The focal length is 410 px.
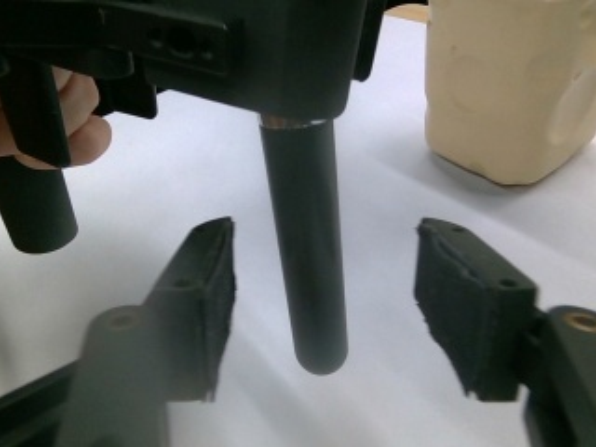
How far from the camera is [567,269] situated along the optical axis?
199 mm

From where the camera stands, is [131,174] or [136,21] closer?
[136,21]

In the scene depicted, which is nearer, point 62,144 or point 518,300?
point 518,300

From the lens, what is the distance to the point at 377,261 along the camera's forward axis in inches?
8.79

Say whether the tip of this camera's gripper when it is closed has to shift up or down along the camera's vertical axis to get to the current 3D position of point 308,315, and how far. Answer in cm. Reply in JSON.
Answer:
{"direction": "down", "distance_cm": 1.8}

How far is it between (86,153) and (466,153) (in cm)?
20.8

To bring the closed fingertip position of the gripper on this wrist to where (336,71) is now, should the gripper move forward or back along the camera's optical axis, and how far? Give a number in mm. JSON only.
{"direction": "back", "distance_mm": 44}

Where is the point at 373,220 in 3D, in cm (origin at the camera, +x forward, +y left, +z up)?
(24.7, -4.6, 0.2)

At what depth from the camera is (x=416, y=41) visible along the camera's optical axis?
0.424 metres

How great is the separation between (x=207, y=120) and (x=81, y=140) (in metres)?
0.253

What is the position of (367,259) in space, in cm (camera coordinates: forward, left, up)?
(22.5, -3.9, -2.0)

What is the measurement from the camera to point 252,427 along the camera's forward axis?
6.74 inches

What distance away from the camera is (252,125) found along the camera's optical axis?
1.173ft

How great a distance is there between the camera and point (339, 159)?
29.8cm

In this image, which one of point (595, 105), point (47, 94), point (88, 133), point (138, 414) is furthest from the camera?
point (595, 105)

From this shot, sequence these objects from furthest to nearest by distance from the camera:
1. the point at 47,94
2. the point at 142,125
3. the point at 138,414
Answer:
the point at 142,125 > the point at 47,94 > the point at 138,414

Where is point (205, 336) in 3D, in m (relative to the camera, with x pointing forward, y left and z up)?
(0.073, 0.017, -0.020)

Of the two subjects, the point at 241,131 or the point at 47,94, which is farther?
the point at 241,131

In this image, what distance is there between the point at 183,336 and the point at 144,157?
315mm

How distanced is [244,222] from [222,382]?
0.357ft

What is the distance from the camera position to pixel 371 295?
20.8 centimetres

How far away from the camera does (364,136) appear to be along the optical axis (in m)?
0.313

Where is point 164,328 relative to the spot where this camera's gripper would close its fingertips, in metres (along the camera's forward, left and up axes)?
(-0.042, 0.030, -0.012)

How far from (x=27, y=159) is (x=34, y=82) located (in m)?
0.057

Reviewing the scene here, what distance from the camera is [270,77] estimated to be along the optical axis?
68 millimetres

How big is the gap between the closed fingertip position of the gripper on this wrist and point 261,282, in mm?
122
